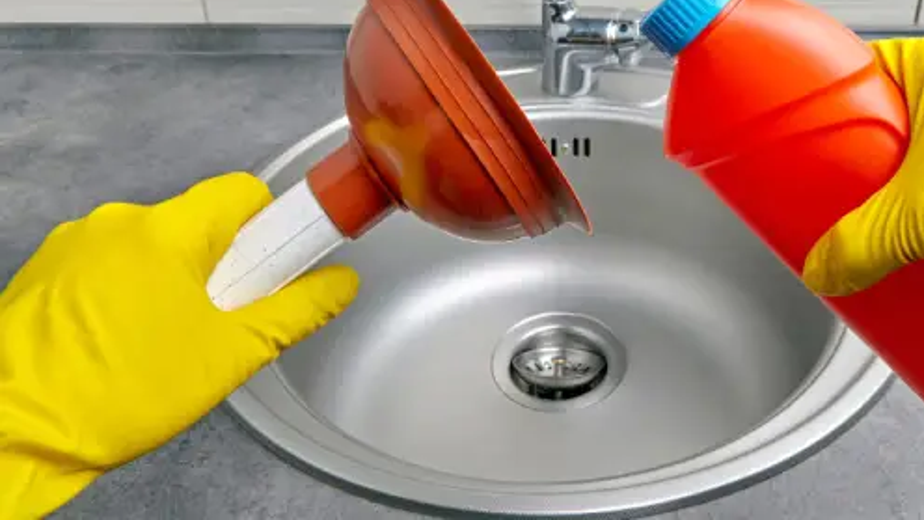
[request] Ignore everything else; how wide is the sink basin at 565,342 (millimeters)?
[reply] Approximately 439mm.
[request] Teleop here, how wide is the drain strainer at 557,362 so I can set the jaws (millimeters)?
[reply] Approximately 95mm.
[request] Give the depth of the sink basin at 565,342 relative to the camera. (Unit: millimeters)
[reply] Approximately 1157mm.
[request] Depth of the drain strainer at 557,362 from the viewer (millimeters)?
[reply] Approximately 1136mm.
